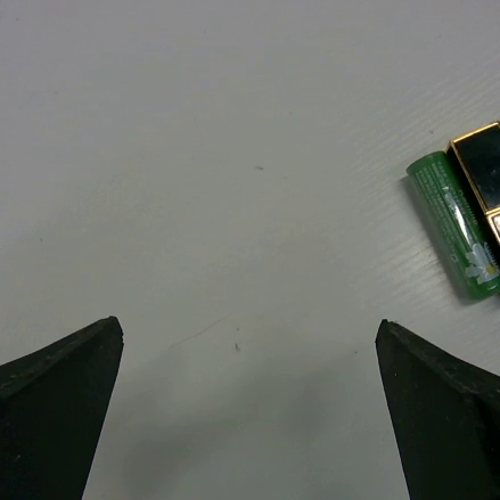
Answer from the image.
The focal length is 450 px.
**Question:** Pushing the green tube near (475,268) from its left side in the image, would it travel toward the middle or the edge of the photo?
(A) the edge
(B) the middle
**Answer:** A

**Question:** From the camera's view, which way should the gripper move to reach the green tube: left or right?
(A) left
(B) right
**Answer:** B

